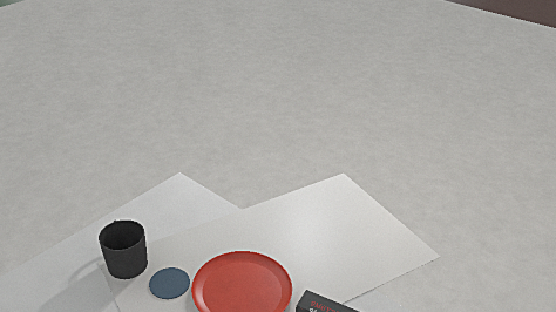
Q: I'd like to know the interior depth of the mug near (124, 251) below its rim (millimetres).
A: 88 mm
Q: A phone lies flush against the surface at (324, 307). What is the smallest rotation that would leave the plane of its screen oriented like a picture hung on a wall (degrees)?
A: 90°
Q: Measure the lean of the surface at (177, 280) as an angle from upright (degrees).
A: 90°
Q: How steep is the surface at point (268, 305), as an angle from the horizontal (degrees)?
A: 0°
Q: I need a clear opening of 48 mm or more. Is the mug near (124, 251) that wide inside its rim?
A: yep
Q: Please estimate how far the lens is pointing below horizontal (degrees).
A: 35°
